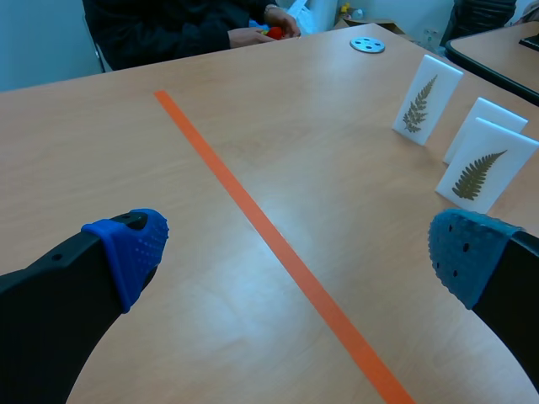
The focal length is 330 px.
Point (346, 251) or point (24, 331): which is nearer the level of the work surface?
point (346, 251)
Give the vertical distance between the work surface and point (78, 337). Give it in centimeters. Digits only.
20.9
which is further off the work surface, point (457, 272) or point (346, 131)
point (457, 272)
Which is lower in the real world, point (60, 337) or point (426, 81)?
point (426, 81)
